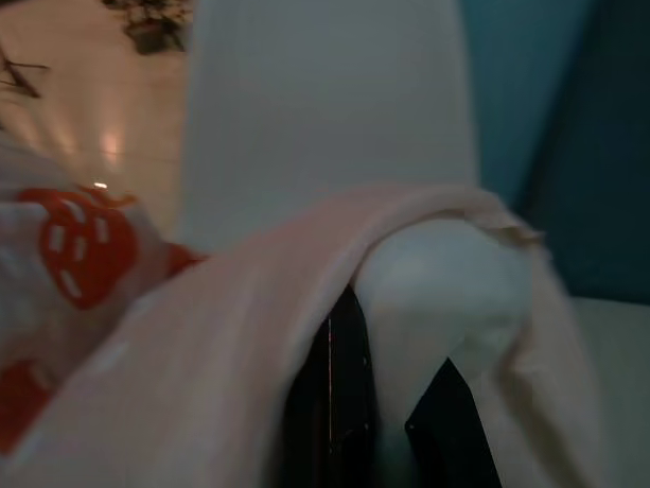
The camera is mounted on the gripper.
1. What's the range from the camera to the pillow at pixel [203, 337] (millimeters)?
Around 100 mm.
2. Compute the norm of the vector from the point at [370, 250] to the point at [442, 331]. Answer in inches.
Roughly 1 in.
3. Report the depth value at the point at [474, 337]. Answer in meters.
I'd say 0.09 m.
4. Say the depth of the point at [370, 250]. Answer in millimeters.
Roughly 92 mm from the viewpoint.
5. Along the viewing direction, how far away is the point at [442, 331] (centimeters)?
Approximately 8 cm.
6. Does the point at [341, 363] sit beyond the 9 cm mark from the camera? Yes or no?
no
